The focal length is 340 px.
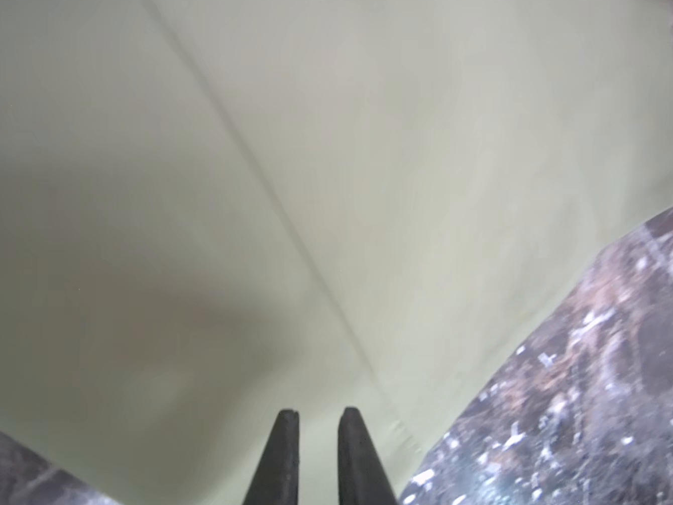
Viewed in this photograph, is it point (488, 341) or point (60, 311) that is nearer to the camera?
point (60, 311)

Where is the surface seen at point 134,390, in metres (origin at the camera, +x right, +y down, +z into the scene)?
(-0.063, 0.040, 0.103)

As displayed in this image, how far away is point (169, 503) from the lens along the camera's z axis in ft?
0.361

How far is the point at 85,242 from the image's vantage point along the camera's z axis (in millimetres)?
96

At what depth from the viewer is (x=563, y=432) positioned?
7.95 inches

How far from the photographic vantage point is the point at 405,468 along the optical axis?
0.153m

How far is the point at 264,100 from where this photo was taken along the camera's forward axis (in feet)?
0.377

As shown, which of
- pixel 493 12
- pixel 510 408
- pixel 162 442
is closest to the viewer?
pixel 162 442

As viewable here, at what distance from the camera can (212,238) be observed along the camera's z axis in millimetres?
111

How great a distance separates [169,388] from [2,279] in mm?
54

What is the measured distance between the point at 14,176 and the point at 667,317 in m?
0.359

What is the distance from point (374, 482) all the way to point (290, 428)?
0.080 ft

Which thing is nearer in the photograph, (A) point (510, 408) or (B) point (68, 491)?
(B) point (68, 491)

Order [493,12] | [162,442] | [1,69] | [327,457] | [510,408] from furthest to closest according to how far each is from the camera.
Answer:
[510,408] → [493,12] → [327,457] → [162,442] → [1,69]

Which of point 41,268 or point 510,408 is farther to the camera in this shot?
point 510,408

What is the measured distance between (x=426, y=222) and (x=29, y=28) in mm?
145

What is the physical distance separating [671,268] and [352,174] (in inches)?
10.08

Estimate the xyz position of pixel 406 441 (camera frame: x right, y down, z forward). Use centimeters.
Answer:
(3.0, 7.7, 15.3)

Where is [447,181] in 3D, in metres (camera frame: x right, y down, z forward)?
(0.048, -0.030, 0.151)

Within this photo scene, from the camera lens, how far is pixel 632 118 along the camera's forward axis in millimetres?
216

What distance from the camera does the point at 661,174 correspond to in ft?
0.772

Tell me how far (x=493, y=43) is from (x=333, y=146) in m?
0.099

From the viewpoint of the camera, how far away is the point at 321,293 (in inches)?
5.07
